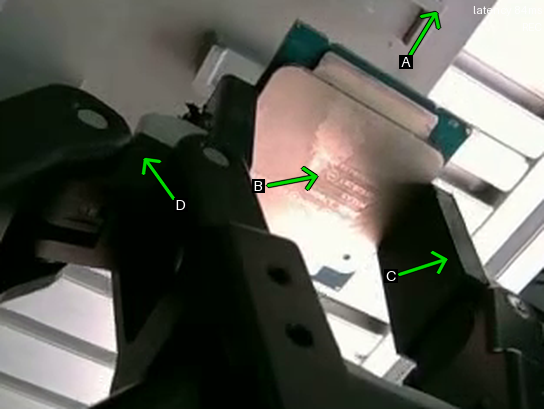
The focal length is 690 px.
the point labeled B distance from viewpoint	5.8 inches
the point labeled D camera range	4.3 inches
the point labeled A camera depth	8.4 inches
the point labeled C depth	5.3 inches
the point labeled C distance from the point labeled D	2.5 inches
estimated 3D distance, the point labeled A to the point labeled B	3.7 inches
